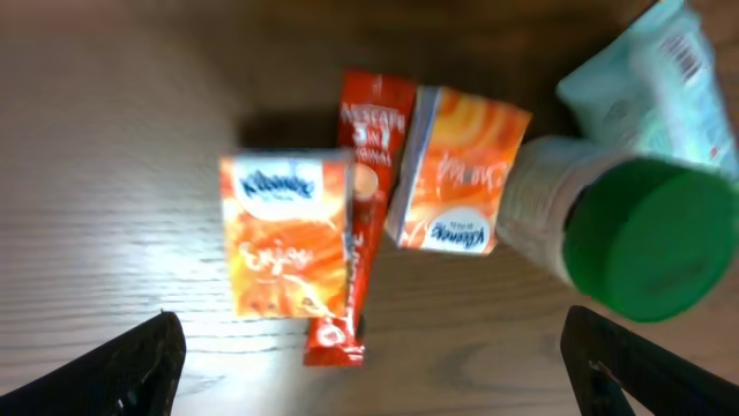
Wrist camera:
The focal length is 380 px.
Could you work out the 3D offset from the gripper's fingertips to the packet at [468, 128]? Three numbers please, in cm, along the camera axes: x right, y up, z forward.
[4.5, 6.9, 7.0]
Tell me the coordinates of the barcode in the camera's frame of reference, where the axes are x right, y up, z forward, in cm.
[16.2, 8.2, 19.3]
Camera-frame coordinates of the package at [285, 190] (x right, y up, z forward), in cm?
[-3.0, 0.6, 14.0]
